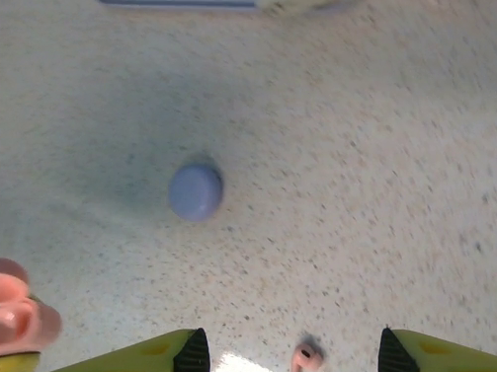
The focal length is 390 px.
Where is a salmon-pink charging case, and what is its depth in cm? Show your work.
Location: (10, 324)
Edges: (15, 262), (15, 352)
Apparent span = 352 − 262 = 90 px
Real span ≈ 4.0 cm
Distance = focal length × real span ÷ apparent span = 390 × 4.0 ÷ 90 = 17.3 cm
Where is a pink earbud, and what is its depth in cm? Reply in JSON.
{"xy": [306, 358], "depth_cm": 27.8}
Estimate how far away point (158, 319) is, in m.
0.352
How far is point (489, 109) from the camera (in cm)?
25.4
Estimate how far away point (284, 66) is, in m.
0.320
